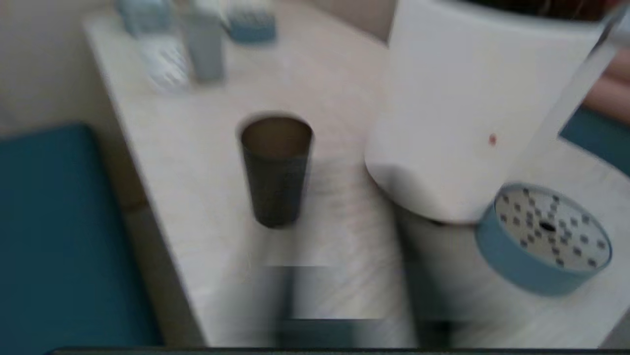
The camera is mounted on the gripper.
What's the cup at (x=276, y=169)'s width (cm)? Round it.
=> approx. 6 cm
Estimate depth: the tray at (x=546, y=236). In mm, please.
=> approx. 345 mm
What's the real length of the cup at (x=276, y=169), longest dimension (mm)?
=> approx. 129 mm
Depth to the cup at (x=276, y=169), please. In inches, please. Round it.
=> approx. 12 in
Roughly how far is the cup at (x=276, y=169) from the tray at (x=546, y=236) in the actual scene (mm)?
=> approx. 300 mm
